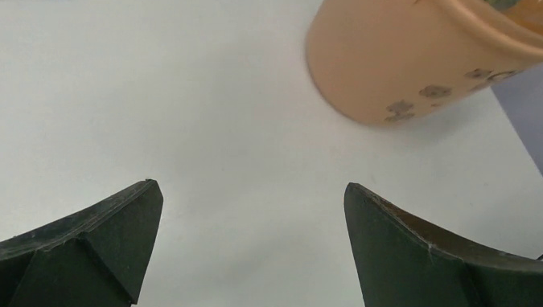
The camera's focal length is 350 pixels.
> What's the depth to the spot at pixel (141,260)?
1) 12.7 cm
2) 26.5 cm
1)
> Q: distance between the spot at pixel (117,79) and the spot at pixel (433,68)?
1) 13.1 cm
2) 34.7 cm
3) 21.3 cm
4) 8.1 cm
2)
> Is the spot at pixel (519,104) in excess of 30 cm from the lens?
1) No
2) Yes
2)
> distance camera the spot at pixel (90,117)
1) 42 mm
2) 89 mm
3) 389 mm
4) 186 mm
3)
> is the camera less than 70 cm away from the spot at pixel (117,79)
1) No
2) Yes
2)
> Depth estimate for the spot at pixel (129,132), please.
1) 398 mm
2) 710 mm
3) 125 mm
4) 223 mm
1)
